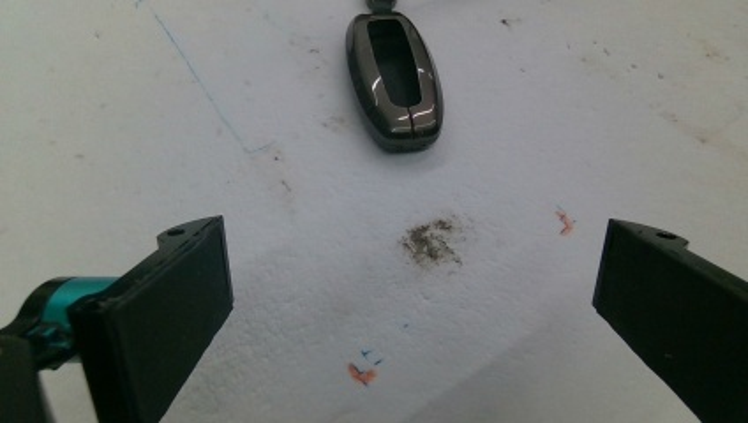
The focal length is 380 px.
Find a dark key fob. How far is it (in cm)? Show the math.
Location: (396, 81)
Endpoints: (356, 94), (433, 68)
Size in the image = √((433 - 356)² + (94 - 68)²) = 81 px
True size ≈ 3.8 cm
Distance from the camera = focal length · true size / size in the image = 380 · 3.8 / 81 = 17.8 cm
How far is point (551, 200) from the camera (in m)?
0.162
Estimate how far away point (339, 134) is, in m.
0.178
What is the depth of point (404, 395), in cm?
12.1
